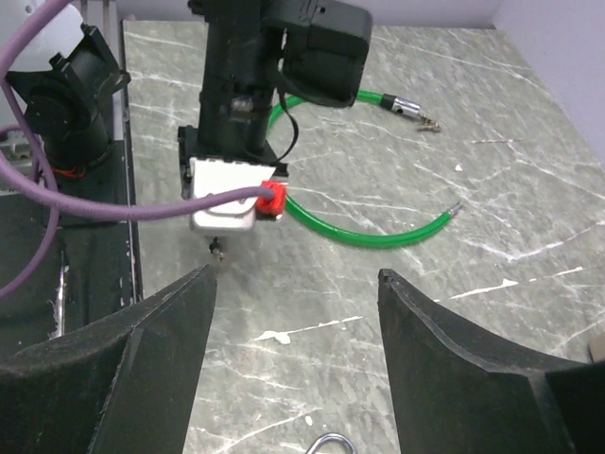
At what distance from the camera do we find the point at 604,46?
63.2 cm

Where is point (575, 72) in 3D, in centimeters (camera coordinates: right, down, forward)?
(46.3, -26.3, 68.1)

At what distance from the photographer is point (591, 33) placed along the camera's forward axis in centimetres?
64.8

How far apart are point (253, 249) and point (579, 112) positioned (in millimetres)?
612

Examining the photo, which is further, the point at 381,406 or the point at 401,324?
the point at 381,406

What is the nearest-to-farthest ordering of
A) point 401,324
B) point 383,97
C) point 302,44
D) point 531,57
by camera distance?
point 401,324, point 302,44, point 383,97, point 531,57

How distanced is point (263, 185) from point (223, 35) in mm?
112

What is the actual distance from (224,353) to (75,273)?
0.17 meters

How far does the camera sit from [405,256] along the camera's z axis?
49.1 centimetres

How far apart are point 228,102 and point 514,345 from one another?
278mm

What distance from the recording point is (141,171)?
0.48 m

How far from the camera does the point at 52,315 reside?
380 millimetres

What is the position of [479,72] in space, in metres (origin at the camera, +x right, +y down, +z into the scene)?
(0.315, -0.274, 0.718)

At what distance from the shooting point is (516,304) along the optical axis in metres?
0.49

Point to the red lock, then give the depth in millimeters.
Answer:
(274, 200), 270 millimeters

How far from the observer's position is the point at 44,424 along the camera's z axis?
0.06 metres

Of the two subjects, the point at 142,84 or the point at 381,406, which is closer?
the point at 381,406

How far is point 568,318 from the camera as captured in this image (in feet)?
1.61
